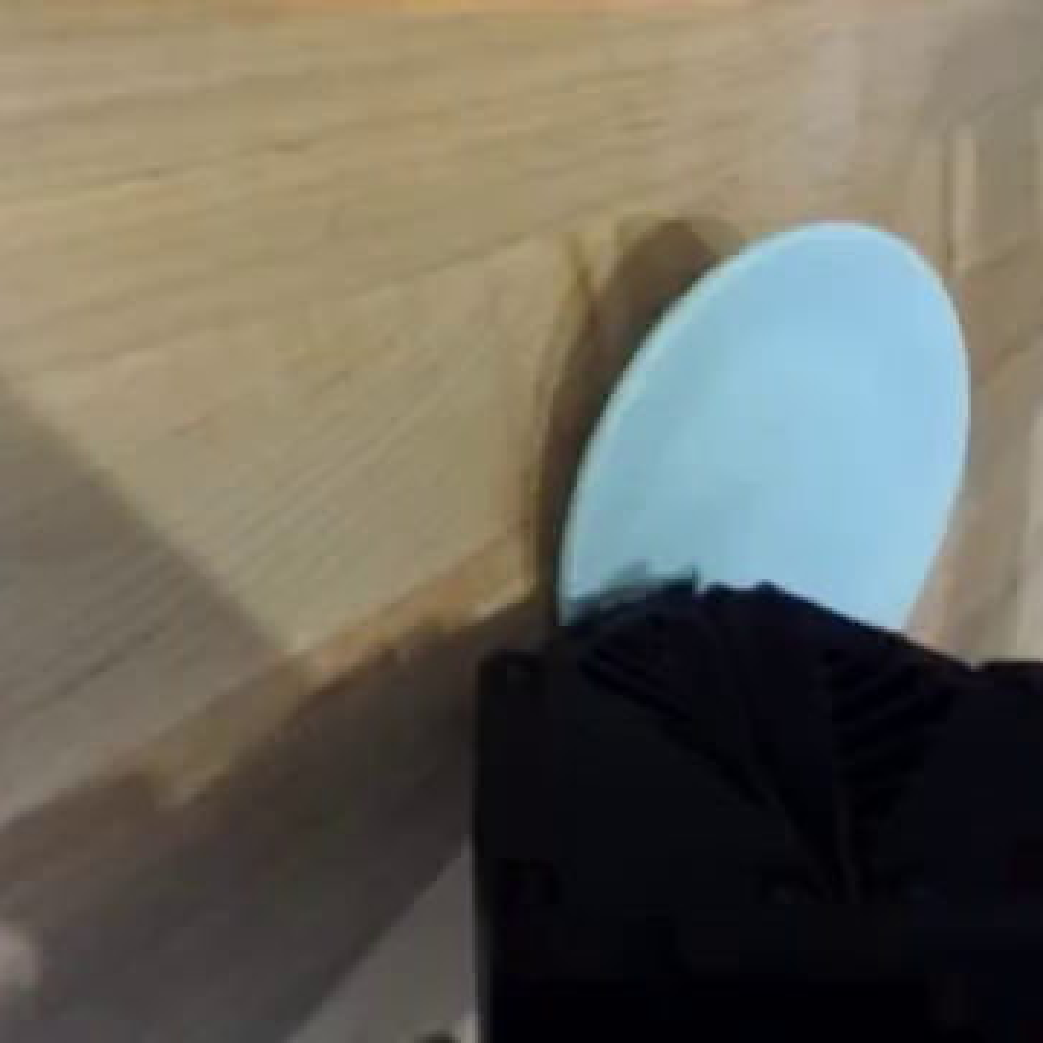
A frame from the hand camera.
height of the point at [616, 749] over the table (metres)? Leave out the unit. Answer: 0.049
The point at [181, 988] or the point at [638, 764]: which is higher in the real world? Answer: point at [638, 764]
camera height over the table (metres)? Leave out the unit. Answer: 0.107
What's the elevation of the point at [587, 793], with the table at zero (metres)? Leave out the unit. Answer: 0.050
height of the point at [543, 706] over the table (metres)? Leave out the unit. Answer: 0.038
